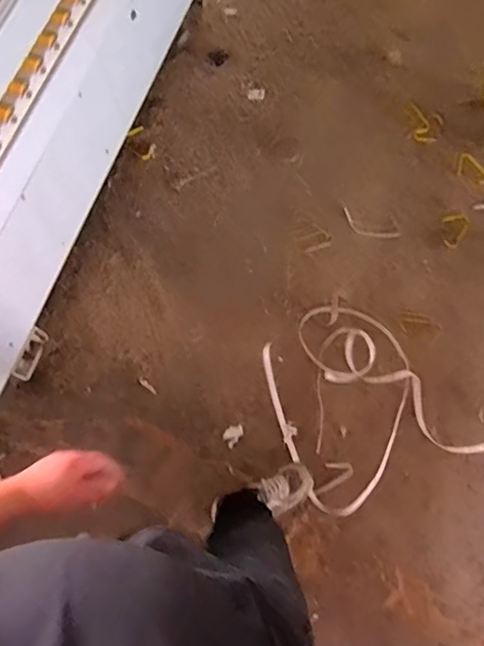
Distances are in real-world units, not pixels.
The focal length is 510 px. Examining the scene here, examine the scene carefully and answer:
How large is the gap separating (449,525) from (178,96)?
65.56 inches

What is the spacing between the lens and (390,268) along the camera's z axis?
1.594 metres

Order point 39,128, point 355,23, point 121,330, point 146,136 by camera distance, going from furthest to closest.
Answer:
point 355,23, point 146,136, point 121,330, point 39,128

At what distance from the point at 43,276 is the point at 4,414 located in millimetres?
441

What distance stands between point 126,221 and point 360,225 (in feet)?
2.598

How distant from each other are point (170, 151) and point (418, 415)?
1.200 metres

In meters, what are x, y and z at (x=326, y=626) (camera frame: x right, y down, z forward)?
(0.231, 0.829, 1.384)

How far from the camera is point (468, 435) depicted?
151.3 cm

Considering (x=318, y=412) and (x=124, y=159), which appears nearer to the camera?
(x=318, y=412)

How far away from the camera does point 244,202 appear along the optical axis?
1.739 meters

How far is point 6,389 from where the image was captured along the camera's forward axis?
1531mm

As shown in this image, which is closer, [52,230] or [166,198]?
[52,230]

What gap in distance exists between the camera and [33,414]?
61.21 inches

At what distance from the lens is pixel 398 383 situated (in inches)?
57.14

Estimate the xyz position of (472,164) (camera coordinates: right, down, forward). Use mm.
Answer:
(794, -548, 1748)

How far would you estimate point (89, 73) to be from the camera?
1.417 m

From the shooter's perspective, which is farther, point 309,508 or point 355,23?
point 355,23

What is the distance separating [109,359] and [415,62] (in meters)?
1.537

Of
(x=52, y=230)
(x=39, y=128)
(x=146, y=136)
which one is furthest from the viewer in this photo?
(x=146, y=136)

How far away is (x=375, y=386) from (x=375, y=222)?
565 millimetres

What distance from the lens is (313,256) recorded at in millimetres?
1639

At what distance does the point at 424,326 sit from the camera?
1.561m

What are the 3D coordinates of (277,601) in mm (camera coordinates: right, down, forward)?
(42, 334, 607)
